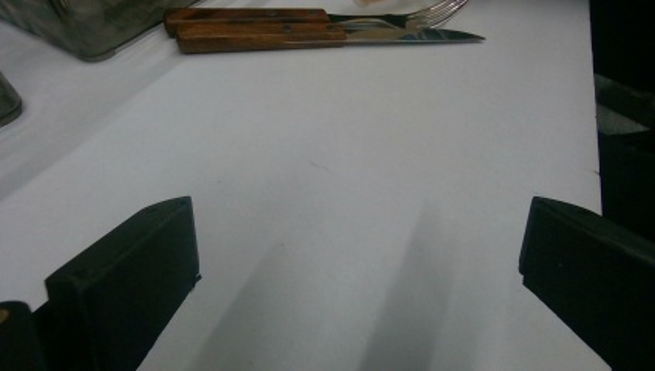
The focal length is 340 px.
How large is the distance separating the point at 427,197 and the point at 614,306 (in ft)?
0.308

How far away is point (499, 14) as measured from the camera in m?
0.271

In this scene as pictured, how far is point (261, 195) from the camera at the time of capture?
143 mm

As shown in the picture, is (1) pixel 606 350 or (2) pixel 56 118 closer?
(1) pixel 606 350

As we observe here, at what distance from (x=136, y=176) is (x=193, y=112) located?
0.142 ft

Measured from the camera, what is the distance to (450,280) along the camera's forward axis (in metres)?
0.132

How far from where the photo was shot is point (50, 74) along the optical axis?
0.166m

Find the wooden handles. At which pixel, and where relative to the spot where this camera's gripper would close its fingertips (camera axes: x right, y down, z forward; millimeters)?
(258, 30), offset (-50, -98, 80)

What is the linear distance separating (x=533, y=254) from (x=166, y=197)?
129 mm

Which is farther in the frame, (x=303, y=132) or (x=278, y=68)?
(x=278, y=68)

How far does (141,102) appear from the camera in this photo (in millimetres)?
164

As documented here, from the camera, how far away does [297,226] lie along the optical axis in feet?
0.449

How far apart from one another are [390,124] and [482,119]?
0.057 metres

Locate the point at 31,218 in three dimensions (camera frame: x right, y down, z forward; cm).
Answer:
(-11.0, 1.2, 12.3)

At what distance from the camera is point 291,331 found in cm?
11.4

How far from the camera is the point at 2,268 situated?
0.113 metres

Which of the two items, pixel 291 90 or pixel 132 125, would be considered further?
pixel 291 90

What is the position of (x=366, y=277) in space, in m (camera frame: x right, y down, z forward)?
(0.015, 0.035, 0.128)
